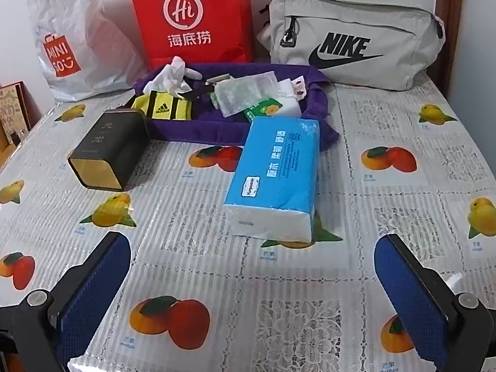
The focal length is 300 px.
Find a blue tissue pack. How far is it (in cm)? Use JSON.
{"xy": [269, 200], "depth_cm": 29.1}
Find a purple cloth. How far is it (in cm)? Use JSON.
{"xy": [210, 128], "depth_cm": 44.0}
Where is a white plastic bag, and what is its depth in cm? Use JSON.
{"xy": [85, 55], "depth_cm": 52.9}
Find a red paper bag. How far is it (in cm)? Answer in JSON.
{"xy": [191, 0], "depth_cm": 52.8}
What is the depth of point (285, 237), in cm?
31.0
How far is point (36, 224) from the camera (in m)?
0.353
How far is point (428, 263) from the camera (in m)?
0.267
